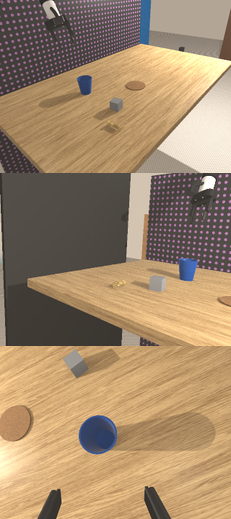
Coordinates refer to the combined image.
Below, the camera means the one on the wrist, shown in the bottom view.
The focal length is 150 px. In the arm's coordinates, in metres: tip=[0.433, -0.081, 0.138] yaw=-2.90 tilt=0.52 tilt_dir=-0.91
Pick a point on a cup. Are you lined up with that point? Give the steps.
Cup: pixel (97, 434)
Going straight down, the gripper lands at: (125, 470)
Error right in the picture ≈ -0.057 m
Error up in the picture ≈ 0.077 m
Picture right, in the arm's axes = (cos(yaw), sin(yaw)) = (cos(-2.90), sin(-2.90)) = (-0.971, -0.239)
Picture up, in the arm's axes = (-sin(yaw), cos(yaw)) = (0.239, -0.971)
Move = error right * picture right + error up * picture up = -0.057 * (-0.971, -0.239) + 0.077 * (0.239, -0.971) = (0.074, -0.061) m
New position = tip + move = (0.433, -0.081) + (0.074, -0.061) = (0.507, -0.142) m
Distance to move = sqrt(0.074^2 + (-0.061)^2) = 0.096 m
Lined up (within 0.02 m)? 0.096 >= 0.02, so no
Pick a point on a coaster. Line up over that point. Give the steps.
Coaster: pixel (14, 423)
Going straight down, the gripper lands at: (125, 470)
Error right in the picture ≈ -0.281 m
Error up in the picture ≈ 0.121 m
Picture right, in the arm's axes = (cos(yaw), sin(yaw)) = (cos(-2.90), sin(-2.90)) = (-0.971, -0.239)
Picture up, in the arm's axes = (-sin(yaw), cos(yaw)) = (0.239, -0.971)
Move = error right * picture right + error up * picture up = -0.281 * (-0.971, -0.239) + 0.121 * (0.239, -0.971) = (0.302, -0.050) m
New position = tip + move = (0.433, -0.081) + (0.302, -0.050) = (0.735, -0.131) m
Distance to move = sqrt(0.302^2 + (-0.050)^2) = 0.306 m
Lined up before moving (within 0.02 m)? 0.306 >= 0.02, so no
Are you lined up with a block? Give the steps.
Block: pixel (76, 363)
Going straight down, the gripper lands at: (125, 470)
Error right in the picture ≈ -0.098 m
Error up in the picture ≈ 0.242 m
Picture right, in the arm's axes = (cos(yaw), sin(yaw)) = (cos(-2.90), sin(-2.90)) = (-0.971, -0.239)
Picture up, in the arm's axes = (-sin(yaw), cos(yaw)) = (0.239, -0.971)
Move = error right * picture right + error up * picture up = -0.098 * (-0.971, -0.239) + 0.242 * (0.239, -0.971) = (0.153, -0.212) m
New position = tip + move = (0.433, -0.081) + (0.153, -0.212) = (0.586, -0.293) m
Distance to move = sqrt(0.153^2 + (-0.212)^2) = 0.261 m
Lined up (within 0.02 m)? 0.261 >= 0.02, so no
